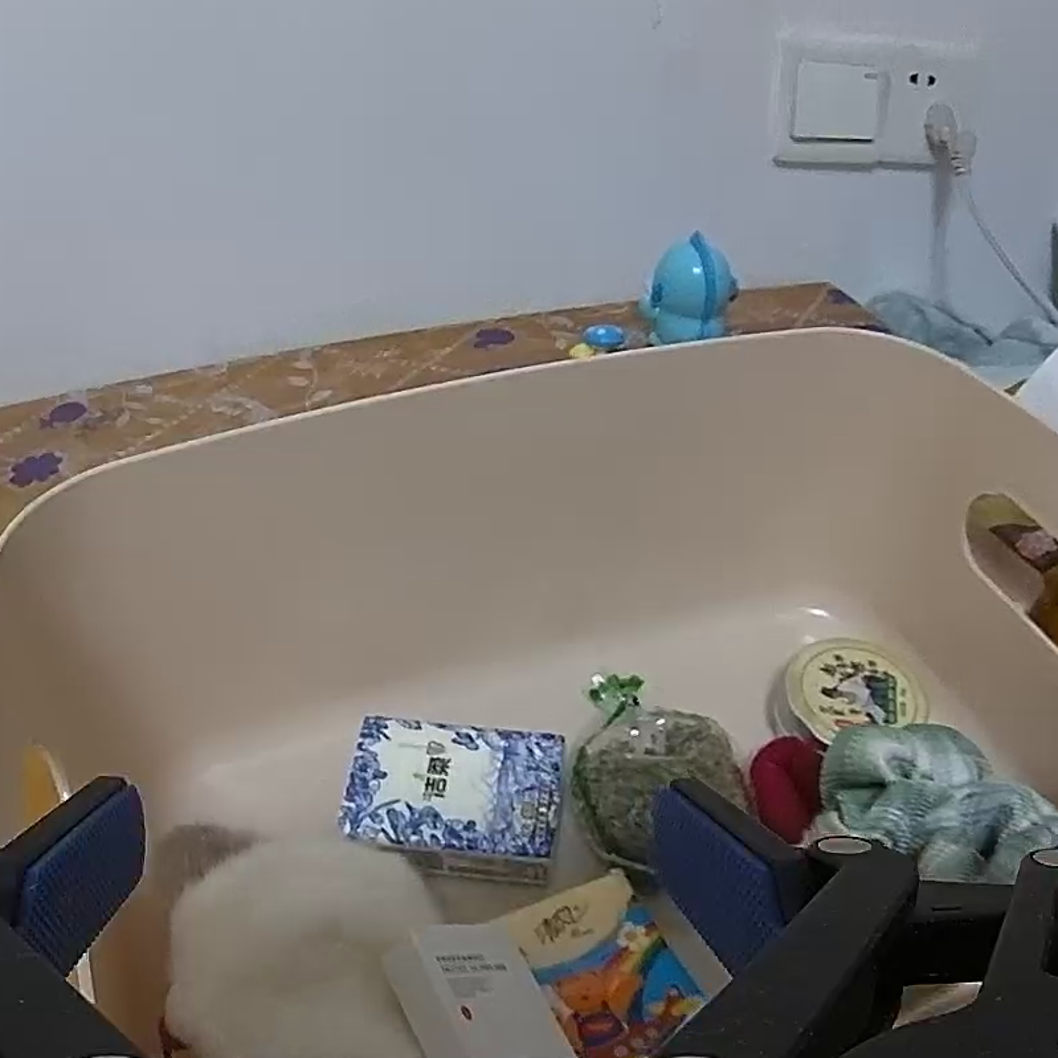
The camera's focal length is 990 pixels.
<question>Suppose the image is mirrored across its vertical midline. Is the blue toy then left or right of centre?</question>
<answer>Left</answer>
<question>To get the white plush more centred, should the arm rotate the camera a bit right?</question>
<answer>No</answer>
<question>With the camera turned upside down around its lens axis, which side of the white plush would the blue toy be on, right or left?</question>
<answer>Left</answer>
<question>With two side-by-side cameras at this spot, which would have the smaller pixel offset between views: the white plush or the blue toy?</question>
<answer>The blue toy</answer>
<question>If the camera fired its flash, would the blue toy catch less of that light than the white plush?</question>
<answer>Yes</answer>
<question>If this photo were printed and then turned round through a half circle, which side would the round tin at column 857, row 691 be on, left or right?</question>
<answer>Left</answer>
